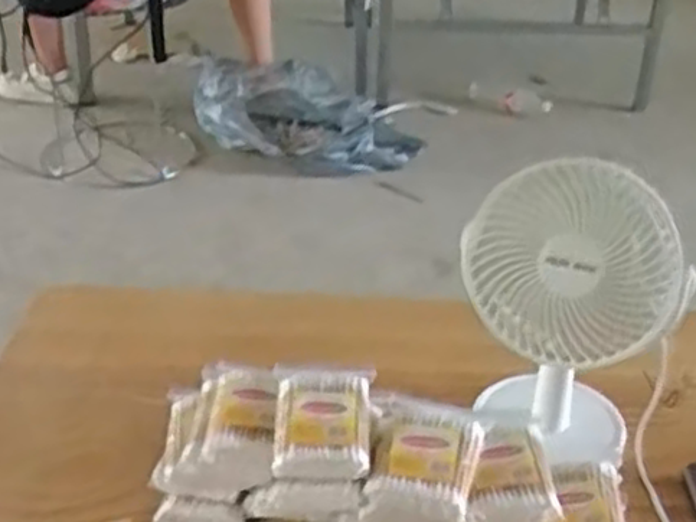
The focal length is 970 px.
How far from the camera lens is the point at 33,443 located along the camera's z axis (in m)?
0.70

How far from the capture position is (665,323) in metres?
0.62

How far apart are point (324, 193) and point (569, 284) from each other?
59.76 inches

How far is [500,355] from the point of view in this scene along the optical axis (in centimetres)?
79.2

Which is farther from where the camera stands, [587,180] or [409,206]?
[409,206]

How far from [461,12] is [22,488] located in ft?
6.46

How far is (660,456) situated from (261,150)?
1574mm

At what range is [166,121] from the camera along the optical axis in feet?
7.22

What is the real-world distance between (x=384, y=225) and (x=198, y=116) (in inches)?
19.38

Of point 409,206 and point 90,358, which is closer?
point 90,358

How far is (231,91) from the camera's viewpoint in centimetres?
222.1

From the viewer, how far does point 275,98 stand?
7.323 feet

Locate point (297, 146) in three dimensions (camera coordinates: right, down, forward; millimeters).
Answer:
(-112, -254, 2150)

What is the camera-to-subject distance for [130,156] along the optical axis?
2.12 meters

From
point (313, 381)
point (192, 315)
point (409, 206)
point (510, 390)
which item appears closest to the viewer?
point (313, 381)

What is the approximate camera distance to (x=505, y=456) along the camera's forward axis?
584mm

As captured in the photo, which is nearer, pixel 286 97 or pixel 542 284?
pixel 542 284

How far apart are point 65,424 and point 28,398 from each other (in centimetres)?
4.3

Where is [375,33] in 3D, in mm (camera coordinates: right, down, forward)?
(69, -575, 2457)

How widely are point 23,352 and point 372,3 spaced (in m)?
1.72

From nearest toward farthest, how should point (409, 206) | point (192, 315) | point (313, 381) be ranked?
point (313, 381), point (192, 315), point (409, 206)

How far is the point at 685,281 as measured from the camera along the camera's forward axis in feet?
2.05

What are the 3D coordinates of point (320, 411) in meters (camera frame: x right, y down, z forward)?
(-0.016, 0.091, 0.585)
